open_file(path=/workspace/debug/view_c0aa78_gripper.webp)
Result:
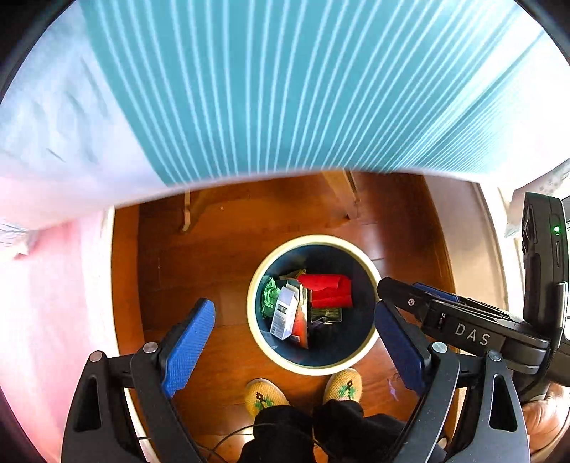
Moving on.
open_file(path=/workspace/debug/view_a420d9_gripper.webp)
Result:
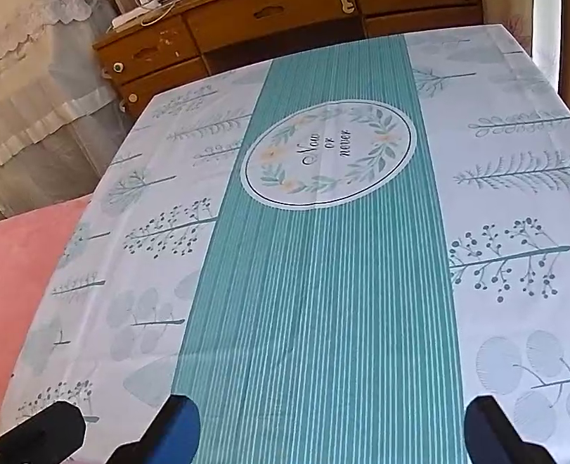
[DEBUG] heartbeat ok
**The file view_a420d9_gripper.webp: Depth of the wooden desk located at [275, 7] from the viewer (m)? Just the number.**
1.133

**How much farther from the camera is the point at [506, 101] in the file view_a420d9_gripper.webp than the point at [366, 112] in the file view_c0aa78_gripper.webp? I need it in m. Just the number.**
0.394

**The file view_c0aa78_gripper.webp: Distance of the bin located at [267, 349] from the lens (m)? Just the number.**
0.336

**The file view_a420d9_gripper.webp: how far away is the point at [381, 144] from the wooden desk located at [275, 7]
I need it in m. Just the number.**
0.870

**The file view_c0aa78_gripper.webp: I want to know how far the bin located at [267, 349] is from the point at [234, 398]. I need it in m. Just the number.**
0.345

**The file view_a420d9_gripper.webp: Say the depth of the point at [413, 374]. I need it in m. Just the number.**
0.287

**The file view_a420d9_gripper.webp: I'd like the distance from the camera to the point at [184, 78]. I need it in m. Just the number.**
1.357

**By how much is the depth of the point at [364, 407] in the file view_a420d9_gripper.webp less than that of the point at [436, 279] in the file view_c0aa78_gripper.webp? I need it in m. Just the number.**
0.396

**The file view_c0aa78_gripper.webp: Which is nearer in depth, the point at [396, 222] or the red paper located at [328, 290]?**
red paper located at [328, 290]

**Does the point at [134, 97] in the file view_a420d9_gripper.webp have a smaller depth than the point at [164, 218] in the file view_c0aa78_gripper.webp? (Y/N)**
N.

